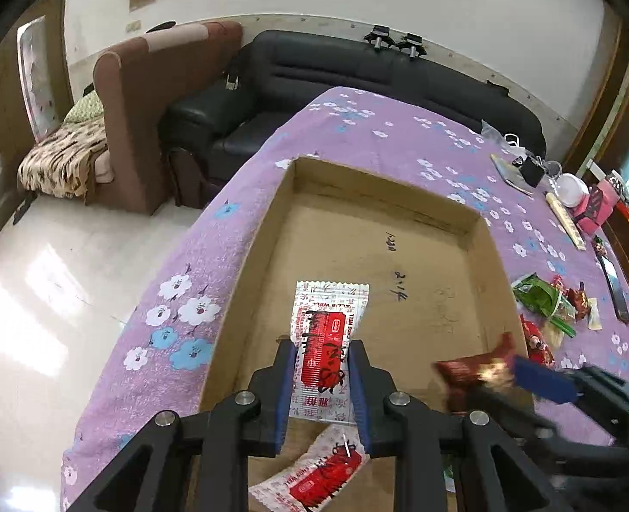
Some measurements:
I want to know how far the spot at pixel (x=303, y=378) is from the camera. roughly 0.109 meters
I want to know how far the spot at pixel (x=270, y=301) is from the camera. roughly 0.181 meters
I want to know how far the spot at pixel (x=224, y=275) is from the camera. roughly 0.183 meters
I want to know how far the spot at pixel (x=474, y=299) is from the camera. roughly 0.211 meters
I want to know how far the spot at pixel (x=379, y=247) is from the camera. roughly 0.228 meters
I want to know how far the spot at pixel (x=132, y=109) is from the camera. roughly 0.766 meters
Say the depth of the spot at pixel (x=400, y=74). roughly 1.083 meters
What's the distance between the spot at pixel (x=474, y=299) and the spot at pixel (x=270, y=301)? roughly 0.182 meters
